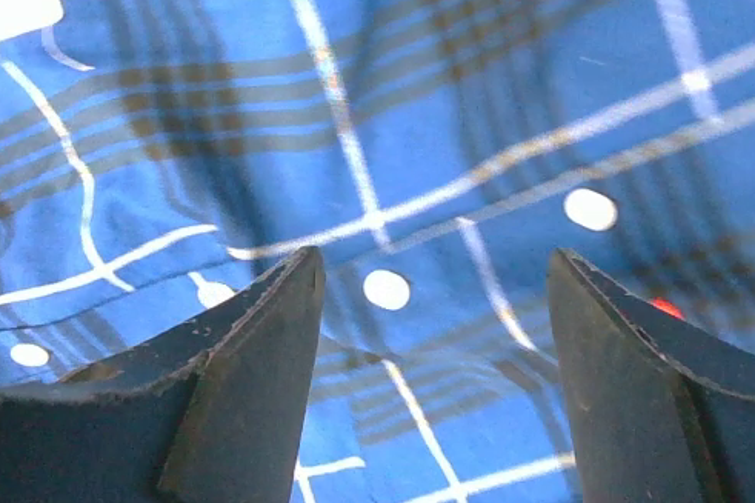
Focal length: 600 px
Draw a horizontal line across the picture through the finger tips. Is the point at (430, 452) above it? no
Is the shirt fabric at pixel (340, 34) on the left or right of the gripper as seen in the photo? left
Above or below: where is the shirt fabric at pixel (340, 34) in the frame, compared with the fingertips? above
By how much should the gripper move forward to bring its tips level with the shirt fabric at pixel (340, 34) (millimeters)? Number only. 90
